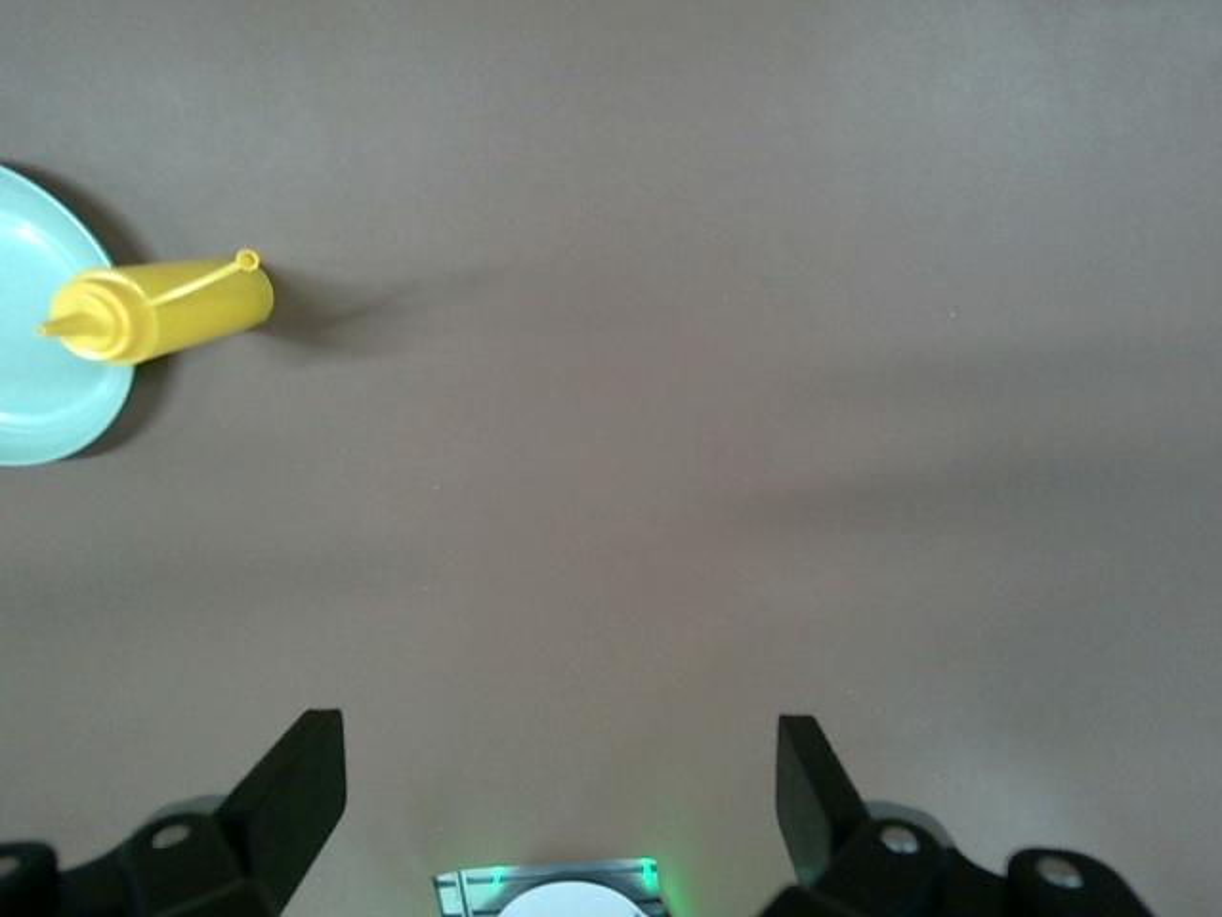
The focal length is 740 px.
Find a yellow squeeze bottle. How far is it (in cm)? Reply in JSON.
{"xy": [138, 314], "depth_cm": 35.0}
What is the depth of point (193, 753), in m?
0.605
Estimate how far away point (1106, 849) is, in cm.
65.2
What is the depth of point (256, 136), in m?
0.462
